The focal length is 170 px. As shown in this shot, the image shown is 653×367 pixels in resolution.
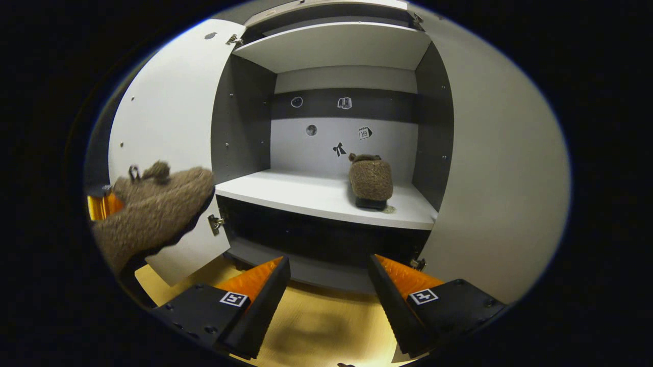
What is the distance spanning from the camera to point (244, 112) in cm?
37.9

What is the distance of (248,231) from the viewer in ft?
1.492

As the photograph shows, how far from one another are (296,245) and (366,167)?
0.313 m

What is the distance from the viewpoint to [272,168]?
558 millimetres

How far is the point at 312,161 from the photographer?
52.1cm

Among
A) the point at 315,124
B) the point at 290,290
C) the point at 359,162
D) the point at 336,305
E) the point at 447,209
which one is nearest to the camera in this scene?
the point at 447,209

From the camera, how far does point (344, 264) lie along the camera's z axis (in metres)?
0.355

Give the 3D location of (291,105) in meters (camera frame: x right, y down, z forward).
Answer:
(-0.122, -0.314, 0.476)

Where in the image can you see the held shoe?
(153,211)

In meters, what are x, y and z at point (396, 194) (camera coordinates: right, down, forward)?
(0.155, 0.018, 0.343)

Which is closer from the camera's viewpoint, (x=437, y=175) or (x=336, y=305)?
(x=437, y=175)

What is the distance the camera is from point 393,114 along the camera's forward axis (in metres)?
0.411

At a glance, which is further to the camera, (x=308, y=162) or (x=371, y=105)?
(x=308, y=162)

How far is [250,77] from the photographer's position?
34.4 centimetres

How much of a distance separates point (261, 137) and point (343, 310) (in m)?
0.635

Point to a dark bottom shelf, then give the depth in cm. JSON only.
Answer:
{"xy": [311, 264], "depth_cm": 35.0}

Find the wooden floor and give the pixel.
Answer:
[316, 325]

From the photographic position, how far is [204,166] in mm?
285

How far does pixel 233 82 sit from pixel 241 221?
1.495 feet

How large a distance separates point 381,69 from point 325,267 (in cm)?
66.8
